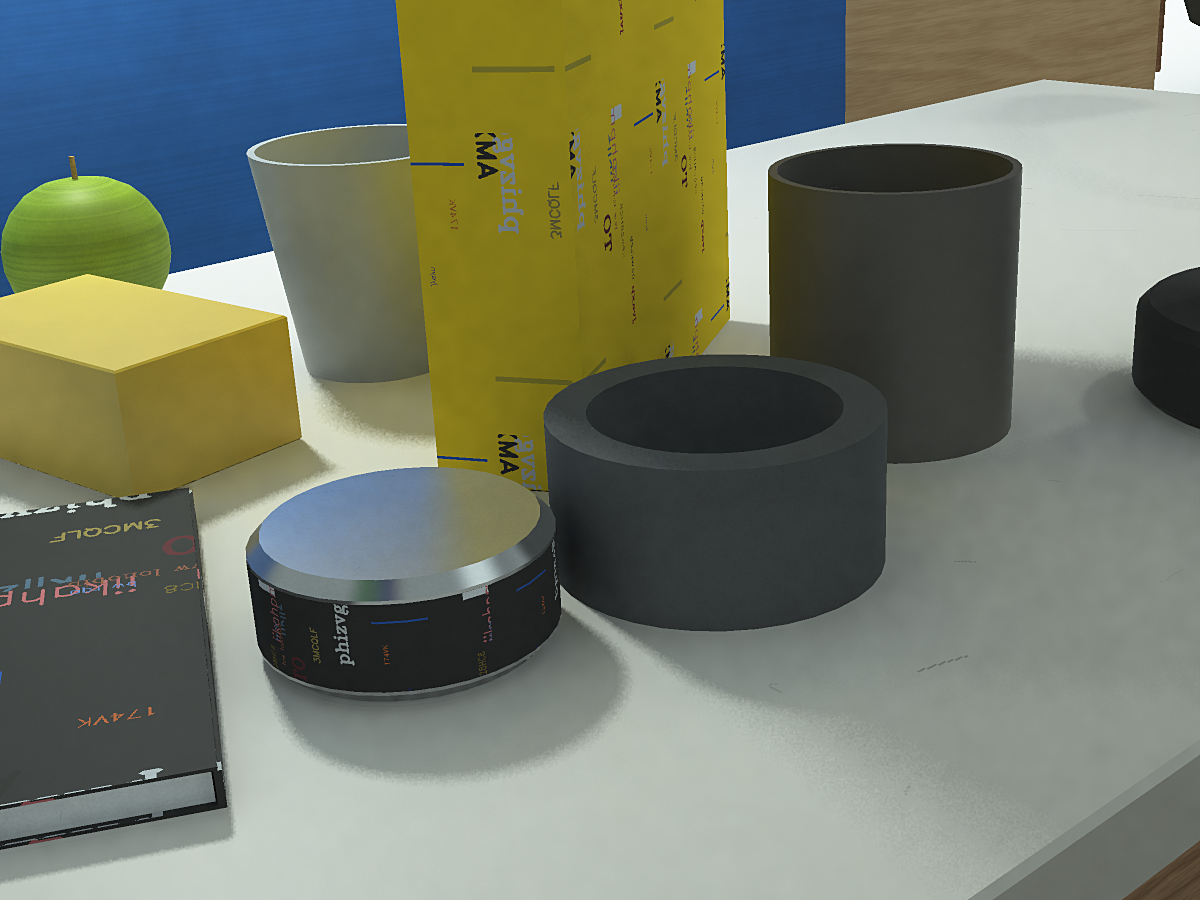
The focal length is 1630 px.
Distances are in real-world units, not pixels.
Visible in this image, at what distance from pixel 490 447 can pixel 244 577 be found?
97 mm

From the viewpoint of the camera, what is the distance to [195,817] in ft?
1.239

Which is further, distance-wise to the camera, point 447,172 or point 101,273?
point 101,273

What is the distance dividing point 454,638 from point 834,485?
0.369ft

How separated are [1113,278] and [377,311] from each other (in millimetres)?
348

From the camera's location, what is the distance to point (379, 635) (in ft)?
1.352

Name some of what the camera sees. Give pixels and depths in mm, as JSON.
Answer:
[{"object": "cup", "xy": [347, 248], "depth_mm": 642}]

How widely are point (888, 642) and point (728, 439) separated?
0.352ft

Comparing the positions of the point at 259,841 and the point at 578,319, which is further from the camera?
the point at 578,319

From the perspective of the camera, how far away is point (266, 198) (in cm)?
65.0

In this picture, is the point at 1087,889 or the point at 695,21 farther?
the point at 695,21

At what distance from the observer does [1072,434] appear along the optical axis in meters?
0.578

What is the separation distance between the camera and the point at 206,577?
1.644 feet

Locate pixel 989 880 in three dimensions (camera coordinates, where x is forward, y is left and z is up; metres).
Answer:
(0.341, -0.082, -0.090)

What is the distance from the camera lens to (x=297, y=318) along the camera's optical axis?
0.674m

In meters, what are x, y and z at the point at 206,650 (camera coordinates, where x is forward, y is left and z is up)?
(0.433, 0.105, -0.053)

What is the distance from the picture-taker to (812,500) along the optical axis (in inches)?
17.45

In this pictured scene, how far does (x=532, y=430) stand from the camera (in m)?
0.544
